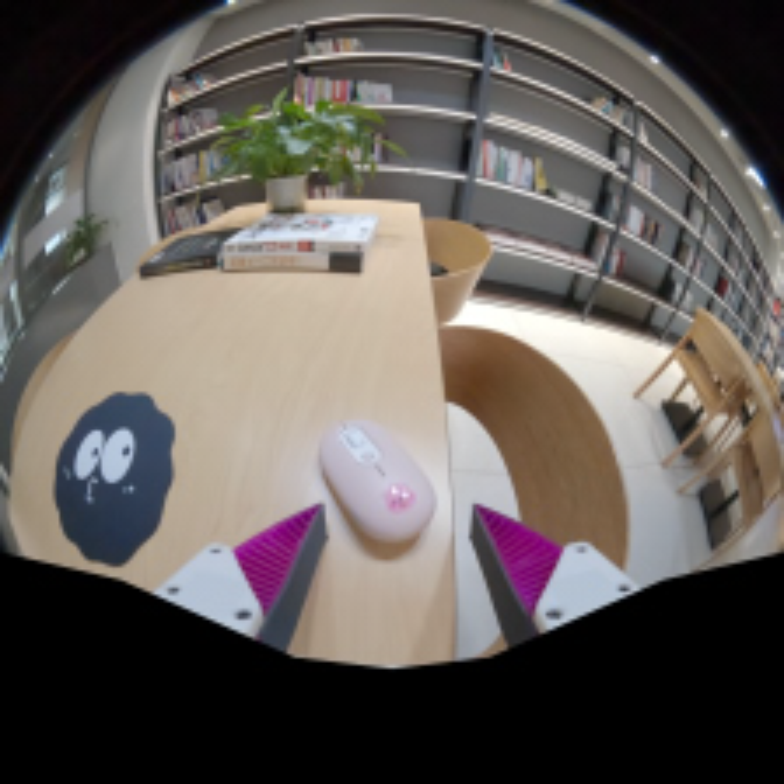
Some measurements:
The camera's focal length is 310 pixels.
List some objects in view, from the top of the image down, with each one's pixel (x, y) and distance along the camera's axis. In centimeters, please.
1. book: [278, 232]; 47.4 cm
2. wooden chair: [456, 246]; 87.5 cm
3. book: [190, 253]; 47.4 cm
4. book: [232, 260]; 45.4 cm
5. wooden chair: [561, 463]; 33.5 cm
6. pink computer mouse: [379, 484]; 18.6 cm

